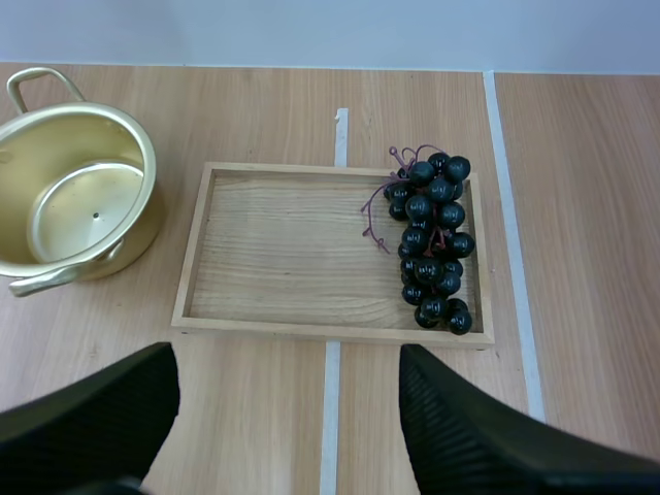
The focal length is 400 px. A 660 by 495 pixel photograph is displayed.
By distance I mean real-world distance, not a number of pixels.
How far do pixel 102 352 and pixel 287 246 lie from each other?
0.600ft

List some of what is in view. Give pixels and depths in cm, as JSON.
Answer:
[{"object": "wooden tray", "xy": [279, 253], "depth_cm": 36.4}, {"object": "golden pot", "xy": [75, 201], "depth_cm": 38.4}]

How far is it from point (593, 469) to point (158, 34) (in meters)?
0.51

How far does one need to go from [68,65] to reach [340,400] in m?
0.49

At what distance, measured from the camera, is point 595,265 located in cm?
36.3

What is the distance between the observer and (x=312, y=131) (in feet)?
1.40

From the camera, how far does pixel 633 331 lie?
34.0 centimetres

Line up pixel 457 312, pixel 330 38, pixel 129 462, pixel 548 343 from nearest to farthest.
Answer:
pixel 129 462 → pixel 457 312 → pixel 548 343 → pixel 330 38

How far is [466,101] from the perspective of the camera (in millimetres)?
437

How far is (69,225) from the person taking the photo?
14.75 inches

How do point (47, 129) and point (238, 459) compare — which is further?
point (47, 129)

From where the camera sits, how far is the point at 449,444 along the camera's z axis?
78mm

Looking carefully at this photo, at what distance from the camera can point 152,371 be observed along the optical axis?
0.333 ft

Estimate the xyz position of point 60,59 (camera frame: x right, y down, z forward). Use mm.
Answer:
(-320, -226, 464)

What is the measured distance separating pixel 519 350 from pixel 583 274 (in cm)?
9.6

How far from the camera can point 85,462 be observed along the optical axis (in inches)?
2.96

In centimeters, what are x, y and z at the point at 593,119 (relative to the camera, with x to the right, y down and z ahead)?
(28.0, -14.2, 42.4)

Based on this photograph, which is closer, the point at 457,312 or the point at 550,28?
the point at 457,312
